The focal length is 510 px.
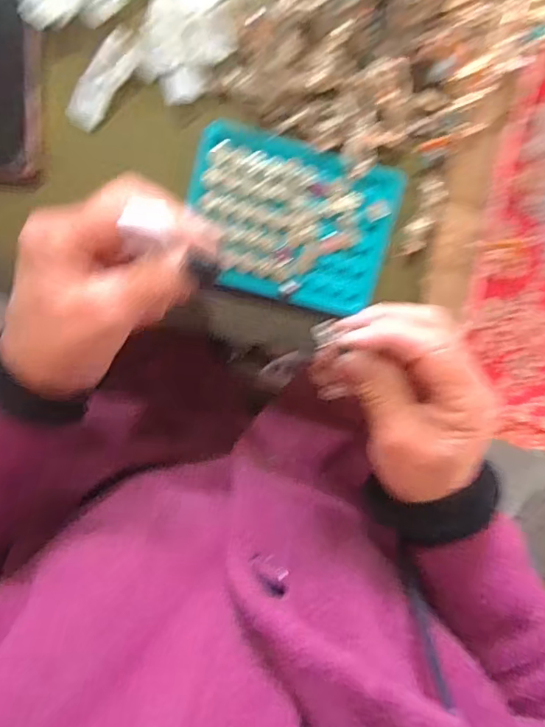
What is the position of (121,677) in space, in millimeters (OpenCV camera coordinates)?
(-64, 133, 217)

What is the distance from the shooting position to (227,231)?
1.103 feet

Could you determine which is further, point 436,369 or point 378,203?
point 378,203

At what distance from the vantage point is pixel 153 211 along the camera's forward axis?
9.71 inches

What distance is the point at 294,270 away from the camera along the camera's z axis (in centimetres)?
34.2

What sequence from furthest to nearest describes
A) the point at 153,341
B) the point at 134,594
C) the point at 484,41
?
the point at 153,341, the point at 484,41, the point at 134,594

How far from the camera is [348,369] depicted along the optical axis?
0.926ft

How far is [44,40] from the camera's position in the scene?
32.2cm

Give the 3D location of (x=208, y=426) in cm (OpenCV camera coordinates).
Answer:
(-5.9, 5.7, 46.9)

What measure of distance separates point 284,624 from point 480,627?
5.94 inches

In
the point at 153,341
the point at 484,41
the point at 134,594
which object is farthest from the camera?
the point at 153,341

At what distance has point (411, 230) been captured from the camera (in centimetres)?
34.2

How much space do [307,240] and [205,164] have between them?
0.082 metres

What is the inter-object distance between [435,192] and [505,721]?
0.313 meters

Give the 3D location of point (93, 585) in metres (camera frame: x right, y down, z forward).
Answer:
(-0.087, 0.108, 0.251)

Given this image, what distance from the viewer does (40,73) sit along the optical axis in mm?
325

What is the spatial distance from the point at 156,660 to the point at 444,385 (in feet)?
0.628

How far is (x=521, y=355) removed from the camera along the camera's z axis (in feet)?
1.170

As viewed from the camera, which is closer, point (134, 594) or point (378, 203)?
point (134, 594)

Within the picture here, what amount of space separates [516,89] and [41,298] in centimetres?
31.6

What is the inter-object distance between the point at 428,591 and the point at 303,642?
132 millimetres

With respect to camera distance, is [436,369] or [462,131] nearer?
[436,369]

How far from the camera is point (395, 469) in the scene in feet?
0.956
